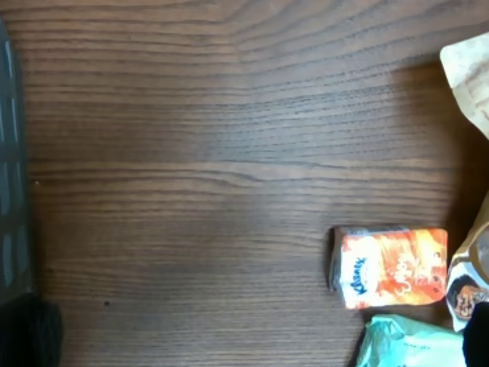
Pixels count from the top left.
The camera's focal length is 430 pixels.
Does the snack bag seen at (387, 260) measure under 10 cm across?
(A) No
(B) Yes
B
With the gripper camera fixed, should the snack bag seen at (387, 260) be shifted right or left to centre it horizontally?
(A) left
(B) right
A
